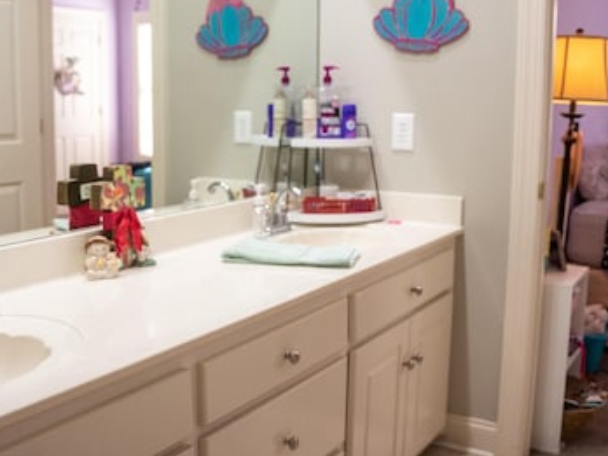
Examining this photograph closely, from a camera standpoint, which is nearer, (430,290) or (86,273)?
(86,273)

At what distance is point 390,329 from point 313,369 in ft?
1.46

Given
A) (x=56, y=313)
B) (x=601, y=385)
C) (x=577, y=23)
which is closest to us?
(x=56, y=313)

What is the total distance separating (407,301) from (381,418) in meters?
0.34

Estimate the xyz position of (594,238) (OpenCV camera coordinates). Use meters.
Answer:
(1.45, 0.05, 4.16)

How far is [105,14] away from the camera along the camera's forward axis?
199 centimetres

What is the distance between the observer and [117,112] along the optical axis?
2.05 m

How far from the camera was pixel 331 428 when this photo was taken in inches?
77.6

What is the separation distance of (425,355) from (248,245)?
2.41 ft

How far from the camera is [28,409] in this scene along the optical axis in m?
1.09

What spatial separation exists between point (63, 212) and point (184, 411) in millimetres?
698

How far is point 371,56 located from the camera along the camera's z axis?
2.76 metres

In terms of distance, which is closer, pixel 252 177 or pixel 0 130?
pixel 0 130

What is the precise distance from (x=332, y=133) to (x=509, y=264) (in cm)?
72

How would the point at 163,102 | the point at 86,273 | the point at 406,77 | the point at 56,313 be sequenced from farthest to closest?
1. the point at 406,77
2. the point at 163,102
3. the point at 86,273
4. the point at 56,313

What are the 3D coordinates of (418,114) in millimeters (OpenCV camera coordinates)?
(377, -377, 2712)

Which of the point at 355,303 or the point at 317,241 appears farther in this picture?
the point at 317,241

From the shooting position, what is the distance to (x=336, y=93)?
9.27 feet

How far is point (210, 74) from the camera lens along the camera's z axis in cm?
248

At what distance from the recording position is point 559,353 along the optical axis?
2.76 metres

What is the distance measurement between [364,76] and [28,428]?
1952 mm

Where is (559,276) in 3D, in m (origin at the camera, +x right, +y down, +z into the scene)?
(0.87, 0.17, 2.84)

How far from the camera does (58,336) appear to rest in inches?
55.6
